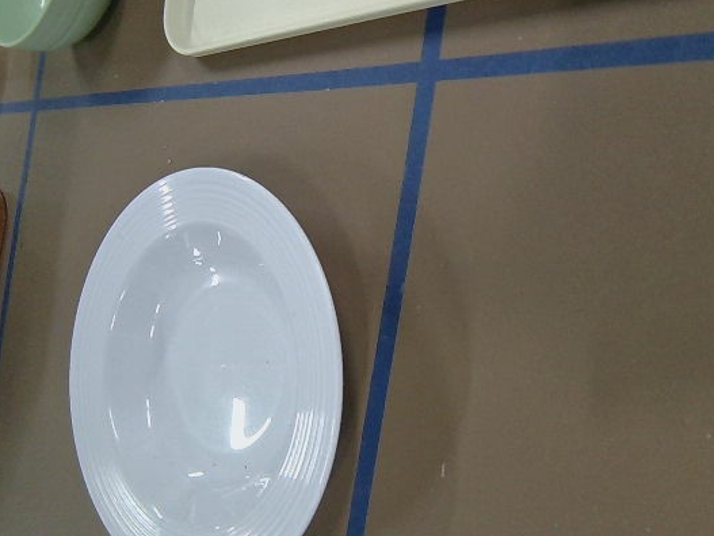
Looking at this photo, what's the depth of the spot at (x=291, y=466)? Roughly 11.3 in.
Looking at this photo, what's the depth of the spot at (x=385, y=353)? Roughly 11.7 in.
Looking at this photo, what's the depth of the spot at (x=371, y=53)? Roughly 12.4 in.
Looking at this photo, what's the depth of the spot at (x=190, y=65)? Roughly 16.0 in.
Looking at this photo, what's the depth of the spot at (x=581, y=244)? Roughly 9.7 in.
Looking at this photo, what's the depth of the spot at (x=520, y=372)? Roughly 10.1 in.
